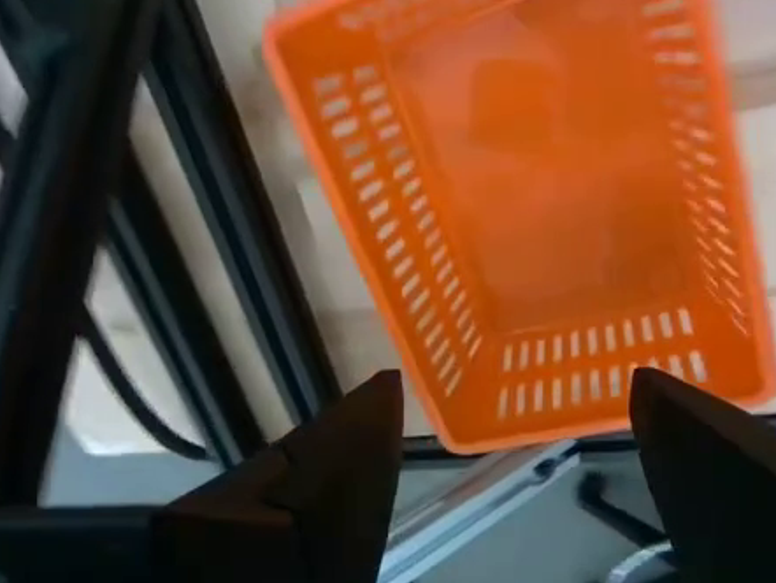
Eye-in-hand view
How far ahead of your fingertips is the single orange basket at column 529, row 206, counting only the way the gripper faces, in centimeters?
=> 13.4 centimeters
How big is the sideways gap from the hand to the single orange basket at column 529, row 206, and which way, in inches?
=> right by 0.6 inches
